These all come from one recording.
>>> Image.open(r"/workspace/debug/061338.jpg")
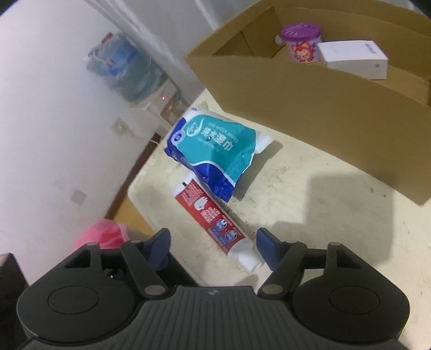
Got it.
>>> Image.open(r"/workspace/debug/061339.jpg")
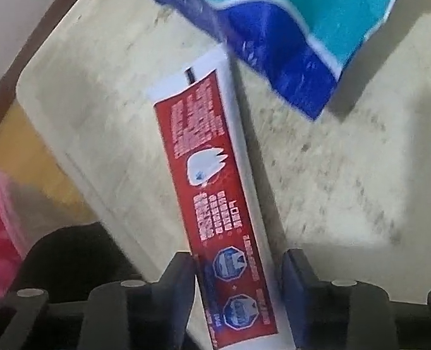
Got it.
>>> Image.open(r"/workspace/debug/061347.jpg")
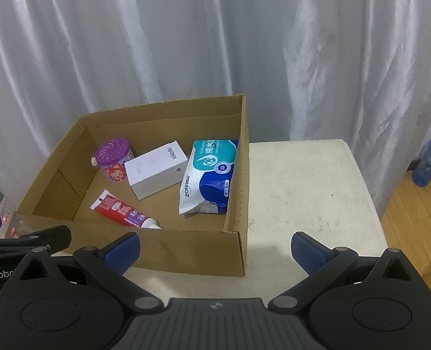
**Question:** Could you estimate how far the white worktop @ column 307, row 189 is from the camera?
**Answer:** 33.3 centimeters.

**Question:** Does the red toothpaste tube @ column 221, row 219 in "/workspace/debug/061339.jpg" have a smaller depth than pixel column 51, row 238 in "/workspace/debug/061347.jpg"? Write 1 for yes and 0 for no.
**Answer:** 0

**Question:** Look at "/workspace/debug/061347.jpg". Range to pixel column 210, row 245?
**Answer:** 20.9 centimeters.

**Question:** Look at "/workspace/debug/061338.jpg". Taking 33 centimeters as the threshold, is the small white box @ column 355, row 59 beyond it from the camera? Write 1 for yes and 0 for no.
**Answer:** 0

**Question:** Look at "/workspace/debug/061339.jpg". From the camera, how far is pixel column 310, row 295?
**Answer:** 9.7 centimeters.

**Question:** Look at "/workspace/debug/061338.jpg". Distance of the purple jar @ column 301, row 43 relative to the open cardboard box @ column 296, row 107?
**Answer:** 15.9 centimeters.

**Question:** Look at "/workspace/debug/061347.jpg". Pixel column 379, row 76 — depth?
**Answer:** 46.8 centimeters.

